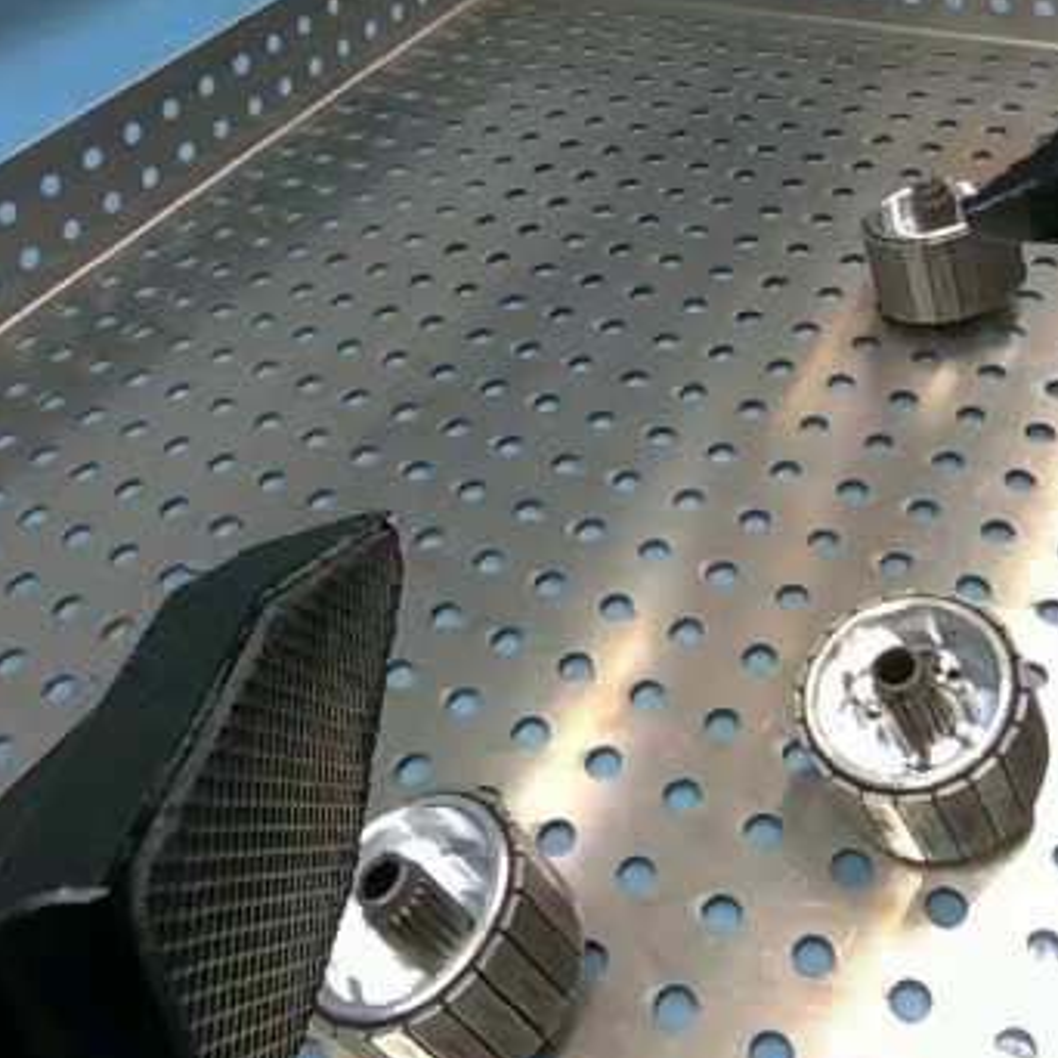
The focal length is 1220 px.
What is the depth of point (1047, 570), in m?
0.220
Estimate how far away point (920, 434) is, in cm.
24.8
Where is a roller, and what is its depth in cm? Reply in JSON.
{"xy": [929, 722], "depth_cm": 17.7}
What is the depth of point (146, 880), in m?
0.061
